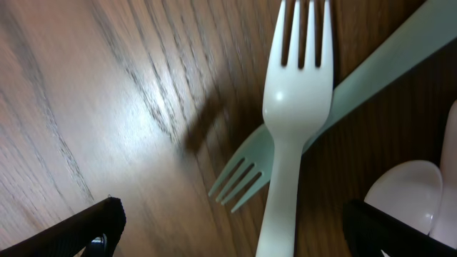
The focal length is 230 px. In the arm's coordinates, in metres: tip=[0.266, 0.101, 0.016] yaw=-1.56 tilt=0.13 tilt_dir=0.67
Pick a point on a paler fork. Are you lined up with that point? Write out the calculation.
Paler fork: pixel (245, 168)
Going straight down, the gripper lands at: (232, 175)
Gap right in the image ≈ 0.006 m
Gap up in the image ≈ 0.006 m
Image right, in the arm's axes = (cos(yaw), sin(yaw)) = (cos(-1.56), sin(-1.56)) = (0.011, -1.000)
Image up, in the arm's axes = (-sin(yaw), cos(yaw)) = (1.000, 0.011)
Move = gap right × image right + gap up × image up = 0.006 × (0.011, -1.000) + 0.006 × (1.000, 0.011) = (0.006, -0.006) m
Target = tip + move = (0.266, 0.101) + (0.006, -0.006) = (0.272, 0.095) m
Distance to move = √(0.006² + (-0.006)²) = 0.008 m
Lined up (within 0.02 m)? 0.008 < 0.02, so yes
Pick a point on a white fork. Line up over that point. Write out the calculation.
White fork: pixel (290, 135)
Going straight down, the gripper lands at: (232, 175)
Gap right in the image ≈ 0.024 m
Gap up in the image ≈ 0.028 m
Image right, in the arm's axes = (cos(yaw), sin(yaw)) = (cos(-1.56), sin(-1.56)) = (0.011, -1.000)
Image up, in the arm's axes = (-sin(yaw), cos(yaw)) = (1.000, 0.011)
Move = gap right × image right + gap up × image up = 0.024 × (0.011, -1.000) + 0.028 × (1.000, 0.011) = (0.028, -0.024) m
Target = tip + move = (0.266, 0.101) + (0.028, -0.024) = (0.294, 0.077) m
Distance to move = √(0.028² + (-0.024)²) = 0.037 m
Lined up to begin with (within 0.02 m)? 0.037 ≥ 0.02, so no
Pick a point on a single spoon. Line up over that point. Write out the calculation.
Single spoon: pixel (403, 189)
Going straight down, the gripper lands at: (232, 175)
Gap right in the image ≈ 0.082 m
Gap up in the image ≈ 0.000 m
Image right, in the arm's axes = (cos(yaw), sin(yaw)) = (cos(-1.56), sin(-1.56)) = (0.011, -1.000)
Image up, in the arm's axes = (-sin(yaw), cos(yaw)) = (1.000, 0.011)
Move = gap right × image right + gap up × image up = 0.082 × (0.011, -1.000) + 0.000 × (1.000, 0.011) = (0.001, -0.082) m
Target = tip + move = (0.266, 0.101) + (0.001, -0.082) = (0.267, 0.019) m
Distance to move = √(0.001² + (-0.082)²) = 0.082 m
Lined up to begin with (within 0.02 m)? 0.082 ≥ 0.02, so no
